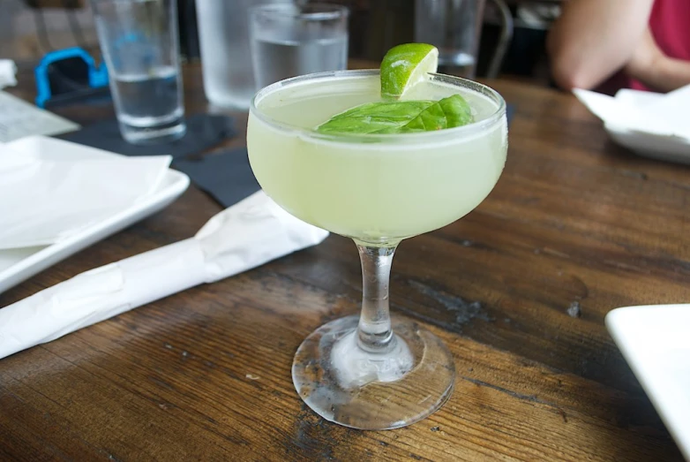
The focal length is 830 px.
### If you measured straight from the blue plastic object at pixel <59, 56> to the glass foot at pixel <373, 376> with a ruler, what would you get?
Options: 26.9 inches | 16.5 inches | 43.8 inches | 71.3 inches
16.5 inches

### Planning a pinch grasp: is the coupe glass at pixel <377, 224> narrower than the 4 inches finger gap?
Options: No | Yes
Yes

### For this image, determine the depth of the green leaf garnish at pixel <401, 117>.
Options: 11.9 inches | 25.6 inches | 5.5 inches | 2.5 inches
11.9 inches

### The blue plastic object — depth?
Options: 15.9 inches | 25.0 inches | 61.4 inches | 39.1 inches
25.0 inches

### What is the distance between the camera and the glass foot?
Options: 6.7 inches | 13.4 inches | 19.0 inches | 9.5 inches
13.4 inches

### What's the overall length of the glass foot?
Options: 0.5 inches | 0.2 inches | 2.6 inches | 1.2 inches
2.6 inches

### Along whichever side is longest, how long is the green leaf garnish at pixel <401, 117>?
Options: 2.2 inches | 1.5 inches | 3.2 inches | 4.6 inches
2.2 inches

